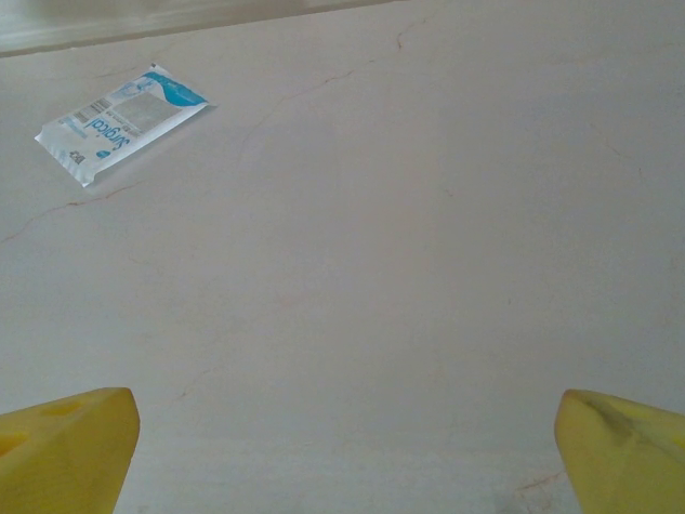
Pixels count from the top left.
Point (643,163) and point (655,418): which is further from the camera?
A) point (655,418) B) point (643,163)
B)
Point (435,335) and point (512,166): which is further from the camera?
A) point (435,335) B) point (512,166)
B)
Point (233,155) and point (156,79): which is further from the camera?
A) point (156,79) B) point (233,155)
A)
